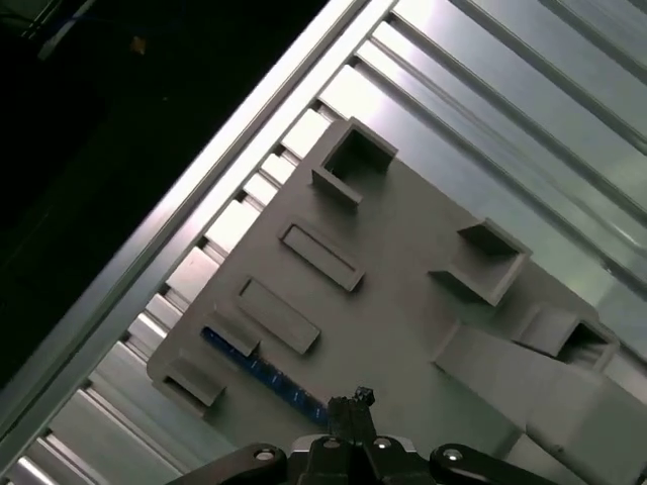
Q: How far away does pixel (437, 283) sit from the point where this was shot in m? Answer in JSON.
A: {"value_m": 0.255}
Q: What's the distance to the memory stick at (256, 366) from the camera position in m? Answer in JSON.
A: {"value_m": 0.235}
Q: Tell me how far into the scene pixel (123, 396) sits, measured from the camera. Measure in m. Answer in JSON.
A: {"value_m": 0.257}
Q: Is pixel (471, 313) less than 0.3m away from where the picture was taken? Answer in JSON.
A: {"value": true}
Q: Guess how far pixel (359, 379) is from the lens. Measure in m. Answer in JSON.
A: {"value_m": 0.253}
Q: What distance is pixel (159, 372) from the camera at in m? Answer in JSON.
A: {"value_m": 0.253}
